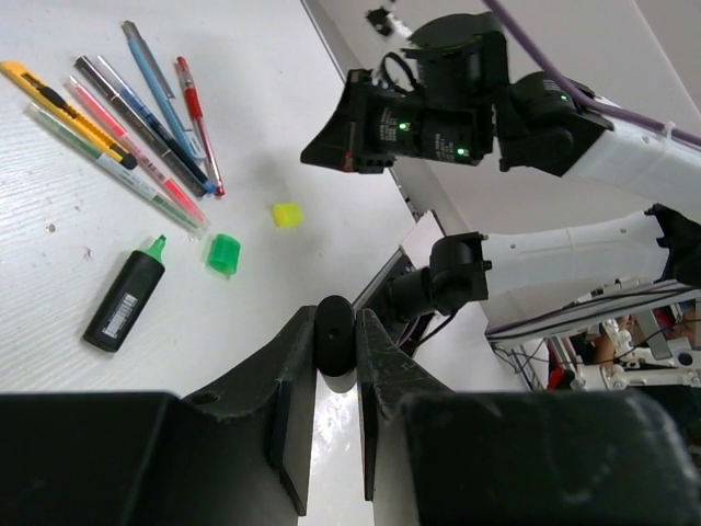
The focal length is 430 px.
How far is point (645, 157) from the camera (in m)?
0.355
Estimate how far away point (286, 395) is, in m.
0.078
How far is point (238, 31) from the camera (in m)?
0.538
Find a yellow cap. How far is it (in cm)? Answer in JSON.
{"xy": [288, 214], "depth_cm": 49.5}
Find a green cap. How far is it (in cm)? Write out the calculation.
Position in the image: (225, 251)
Edges: (220, 272), (229, 236)
Size in pixels = √((229 - 220)² + (272 - 236)²) = 37 px
True size ≈ 3.4 cm
Distance from the camera = focal length × true size / size in pixels = 430 × 3.4 / 37 = 39.5 cm
